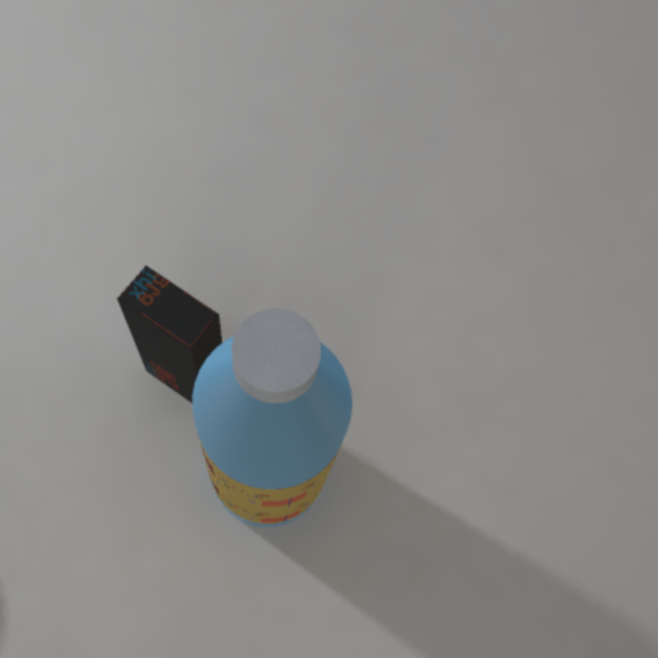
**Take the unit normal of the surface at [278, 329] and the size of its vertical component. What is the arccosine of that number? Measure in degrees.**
0°

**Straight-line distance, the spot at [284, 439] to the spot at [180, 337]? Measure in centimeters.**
9.1 centimetres

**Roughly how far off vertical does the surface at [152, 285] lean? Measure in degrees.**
90°

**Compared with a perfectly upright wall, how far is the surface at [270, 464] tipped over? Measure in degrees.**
27°

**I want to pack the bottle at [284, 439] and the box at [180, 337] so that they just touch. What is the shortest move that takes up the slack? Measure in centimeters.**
1.7 centimetres

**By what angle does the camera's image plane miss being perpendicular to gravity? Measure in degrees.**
23°

